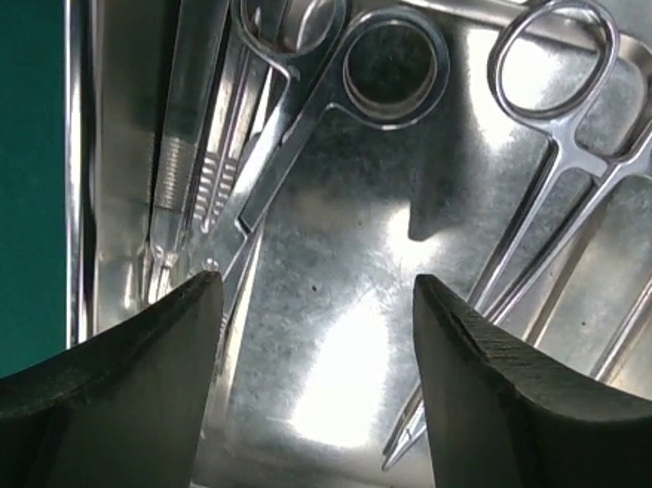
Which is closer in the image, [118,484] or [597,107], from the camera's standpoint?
[118,484]

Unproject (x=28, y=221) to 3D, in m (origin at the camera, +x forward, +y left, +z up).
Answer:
(0.174, 0.089, 0.007)

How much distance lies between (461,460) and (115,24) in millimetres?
121

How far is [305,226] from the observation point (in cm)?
16.6

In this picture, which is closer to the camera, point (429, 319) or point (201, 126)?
point (429, 319)

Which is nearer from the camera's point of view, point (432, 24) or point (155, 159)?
point (432, 24)

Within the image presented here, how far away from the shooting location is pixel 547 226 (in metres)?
0.159

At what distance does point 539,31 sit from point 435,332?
2.97 inches

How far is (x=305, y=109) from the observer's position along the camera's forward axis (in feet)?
0.485

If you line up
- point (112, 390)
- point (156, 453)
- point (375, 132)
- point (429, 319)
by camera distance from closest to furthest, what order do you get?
point (112, 390) < point (156, 453) < point (429, 319) < point (375, 132)

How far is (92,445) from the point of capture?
7.6 centimetres

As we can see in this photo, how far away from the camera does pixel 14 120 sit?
15.7 centimetres

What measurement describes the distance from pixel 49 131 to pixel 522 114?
0.126m

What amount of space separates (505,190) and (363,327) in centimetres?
6.2

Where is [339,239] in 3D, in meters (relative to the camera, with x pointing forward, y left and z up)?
(0.167, -0.004, 0.001)

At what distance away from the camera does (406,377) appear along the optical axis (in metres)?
0.192

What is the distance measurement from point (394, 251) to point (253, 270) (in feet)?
0.141

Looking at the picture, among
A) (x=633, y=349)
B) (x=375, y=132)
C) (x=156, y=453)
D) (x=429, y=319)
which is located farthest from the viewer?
(x=633, y=349)

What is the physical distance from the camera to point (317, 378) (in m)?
0.196

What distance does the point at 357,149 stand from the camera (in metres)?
0.152

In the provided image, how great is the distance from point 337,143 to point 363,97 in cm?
1.4

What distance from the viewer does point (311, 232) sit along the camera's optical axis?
16.7cm

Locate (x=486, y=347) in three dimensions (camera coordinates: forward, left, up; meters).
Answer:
(0.096, -0.027, -0.017)
